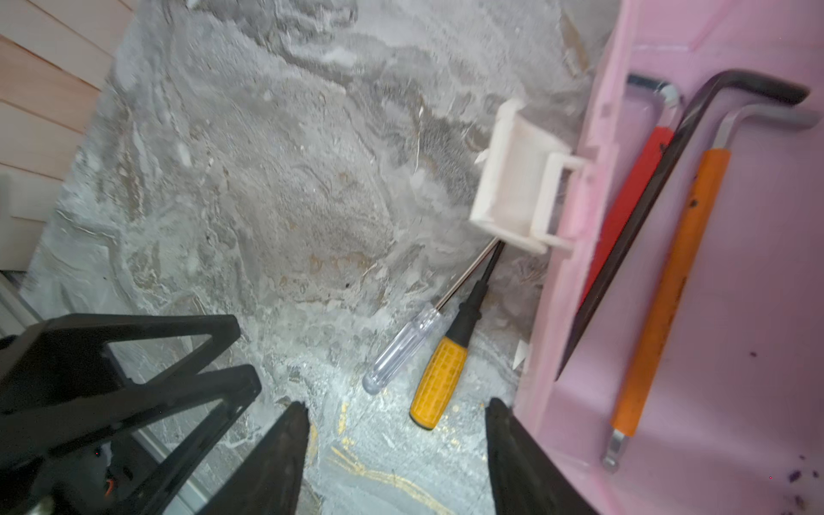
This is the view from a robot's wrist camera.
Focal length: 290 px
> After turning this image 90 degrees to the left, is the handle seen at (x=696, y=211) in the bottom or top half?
Top.
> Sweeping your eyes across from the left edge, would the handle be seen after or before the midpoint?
After.
